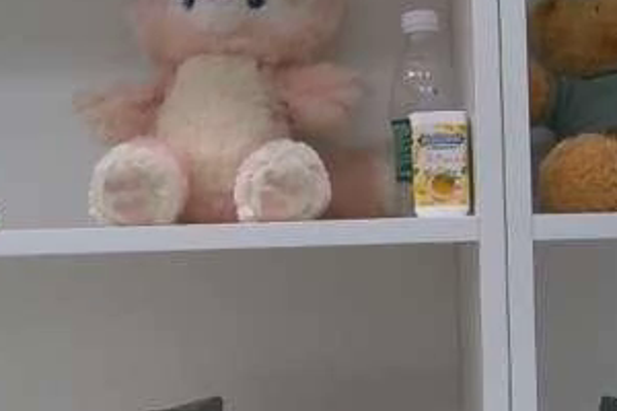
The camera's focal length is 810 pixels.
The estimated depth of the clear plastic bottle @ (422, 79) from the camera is 68.9 centimeters.
